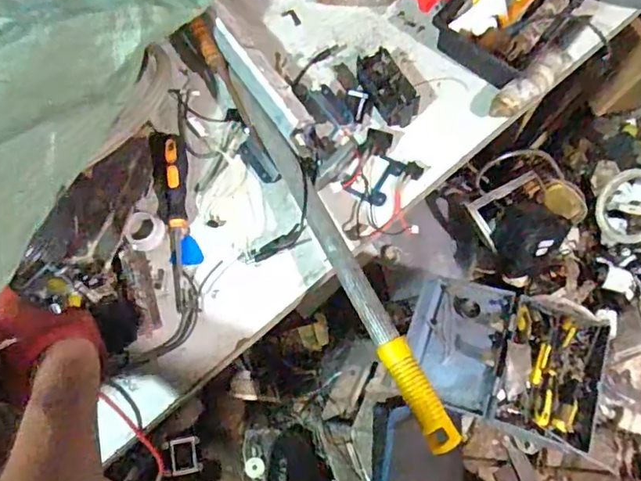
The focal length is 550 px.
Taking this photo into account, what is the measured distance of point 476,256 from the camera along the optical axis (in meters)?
1.315

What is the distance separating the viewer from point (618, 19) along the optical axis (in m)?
0.712

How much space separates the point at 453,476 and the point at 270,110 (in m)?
0.598

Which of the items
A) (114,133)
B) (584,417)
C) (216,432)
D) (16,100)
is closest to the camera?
(16,100)

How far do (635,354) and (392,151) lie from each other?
88.1 cm

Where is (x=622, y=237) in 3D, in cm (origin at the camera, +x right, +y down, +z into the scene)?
(69.3, -0.7, 127.2)

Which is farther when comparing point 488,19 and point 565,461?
point 565,461

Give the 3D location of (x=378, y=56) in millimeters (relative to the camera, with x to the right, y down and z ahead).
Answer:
(70, -221, 666)

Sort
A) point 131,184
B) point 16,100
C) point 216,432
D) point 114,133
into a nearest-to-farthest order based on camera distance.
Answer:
point 16,100 → point 114,133 → point 131,184 → point 216,432

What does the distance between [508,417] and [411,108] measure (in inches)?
19.67

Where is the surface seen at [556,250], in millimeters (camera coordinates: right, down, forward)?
(529, 23, 1246)

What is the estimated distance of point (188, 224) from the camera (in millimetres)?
628

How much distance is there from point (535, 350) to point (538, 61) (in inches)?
17.72

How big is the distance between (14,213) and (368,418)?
0.609m

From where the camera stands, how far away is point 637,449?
118.5cm

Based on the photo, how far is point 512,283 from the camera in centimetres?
126.5

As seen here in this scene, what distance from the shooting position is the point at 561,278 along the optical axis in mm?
1220

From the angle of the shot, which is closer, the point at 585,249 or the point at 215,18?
the point at 215,18

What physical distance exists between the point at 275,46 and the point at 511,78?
299mm

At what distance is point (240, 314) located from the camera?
598mm

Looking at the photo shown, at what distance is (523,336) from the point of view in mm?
878

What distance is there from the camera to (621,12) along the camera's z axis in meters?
0.712

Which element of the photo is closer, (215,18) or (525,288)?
(215,18)
